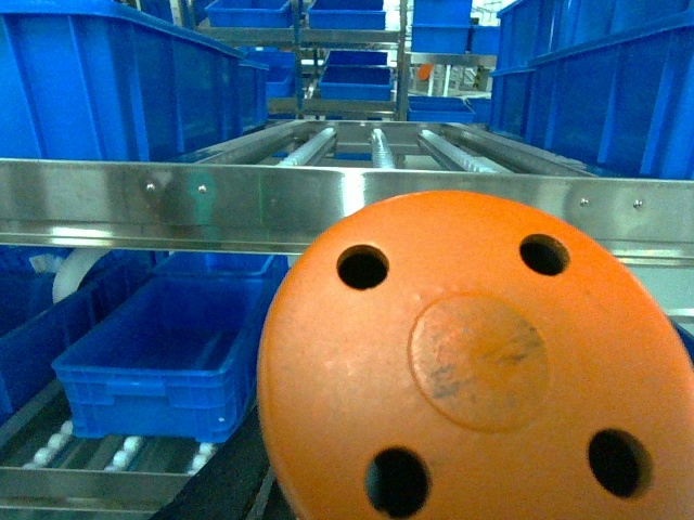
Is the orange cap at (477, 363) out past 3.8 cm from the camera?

Yes

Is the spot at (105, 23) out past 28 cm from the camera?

Yes

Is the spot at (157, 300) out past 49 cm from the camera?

Yes

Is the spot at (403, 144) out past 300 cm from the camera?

No

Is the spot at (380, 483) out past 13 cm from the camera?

No

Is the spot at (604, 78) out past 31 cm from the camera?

Yes

